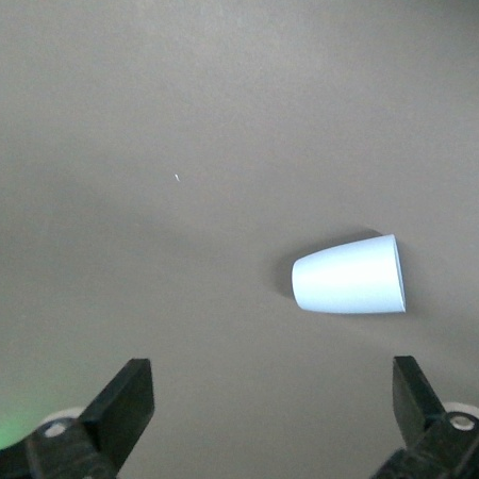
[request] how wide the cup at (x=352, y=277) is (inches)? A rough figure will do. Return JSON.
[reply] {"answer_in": 3}
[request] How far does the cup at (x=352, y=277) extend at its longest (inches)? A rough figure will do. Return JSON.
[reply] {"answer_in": 4}
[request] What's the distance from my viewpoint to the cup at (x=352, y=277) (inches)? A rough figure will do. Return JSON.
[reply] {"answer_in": 15}
